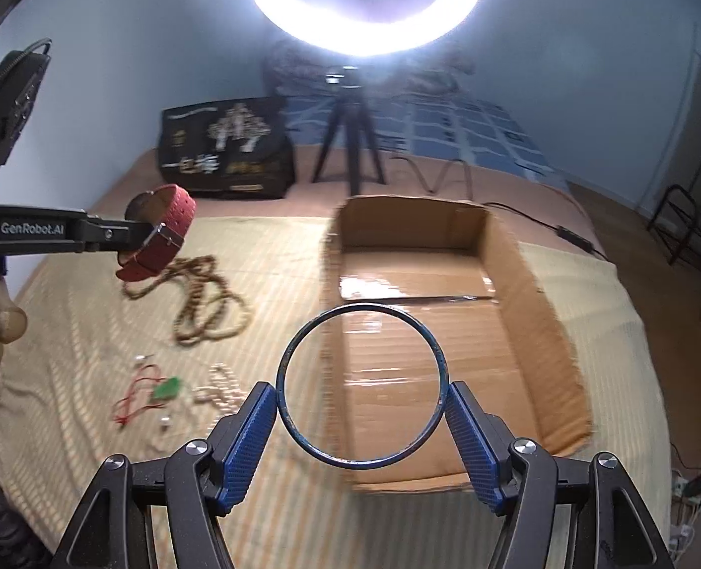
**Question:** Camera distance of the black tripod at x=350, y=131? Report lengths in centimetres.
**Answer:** 35.1 centimetres

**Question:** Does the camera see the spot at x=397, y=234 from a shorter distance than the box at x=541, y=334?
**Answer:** Nope

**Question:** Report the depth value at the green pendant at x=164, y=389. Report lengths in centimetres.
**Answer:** 21.7 centimetres

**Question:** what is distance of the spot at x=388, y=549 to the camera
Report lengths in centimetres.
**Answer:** 14.2 centimetres

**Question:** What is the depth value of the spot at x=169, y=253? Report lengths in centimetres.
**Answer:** 13.8 centimetres

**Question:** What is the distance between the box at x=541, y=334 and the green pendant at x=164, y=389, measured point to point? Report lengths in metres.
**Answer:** 0.322 metres

